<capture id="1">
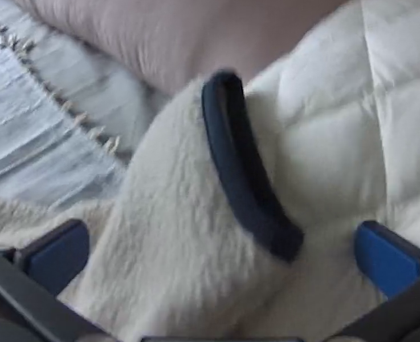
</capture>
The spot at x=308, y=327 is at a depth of 12.6 cm.
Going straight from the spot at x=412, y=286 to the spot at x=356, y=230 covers 5.3 cm.
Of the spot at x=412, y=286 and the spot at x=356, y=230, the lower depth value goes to the spot at x=412, y=286.
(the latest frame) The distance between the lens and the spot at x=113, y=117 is 32.6 cm.
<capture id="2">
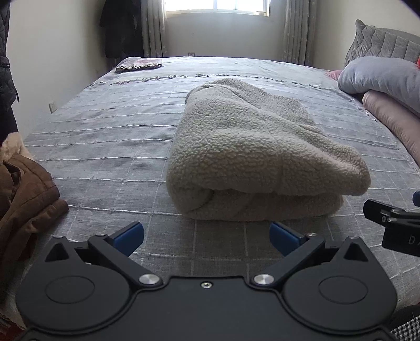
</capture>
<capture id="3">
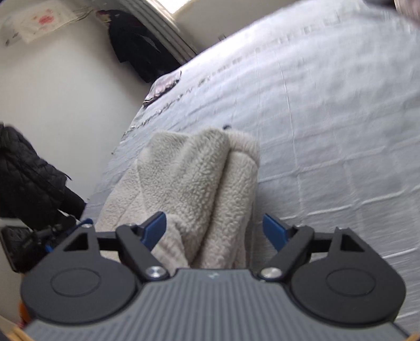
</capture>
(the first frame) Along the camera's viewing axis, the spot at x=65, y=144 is 30.7 cm out.
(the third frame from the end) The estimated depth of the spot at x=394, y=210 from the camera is 12.4 cm.
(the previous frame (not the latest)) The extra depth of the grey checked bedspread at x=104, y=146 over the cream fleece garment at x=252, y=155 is 22.7 cm.
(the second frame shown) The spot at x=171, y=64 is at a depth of 110.6 cm.
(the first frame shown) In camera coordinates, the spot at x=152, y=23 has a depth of 30.4 cm.
